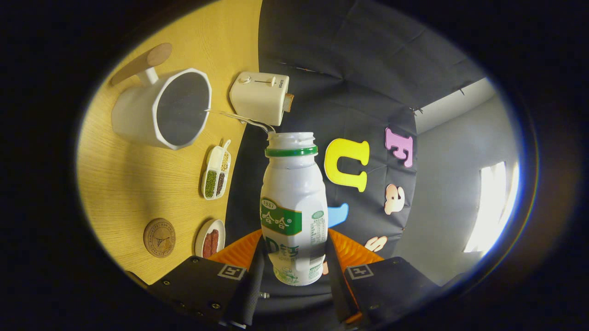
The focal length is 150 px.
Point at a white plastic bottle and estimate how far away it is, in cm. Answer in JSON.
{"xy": [293, 201], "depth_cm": 9.9}
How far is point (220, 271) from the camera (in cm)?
6.0
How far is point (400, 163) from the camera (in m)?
1.070
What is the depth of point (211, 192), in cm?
43.9
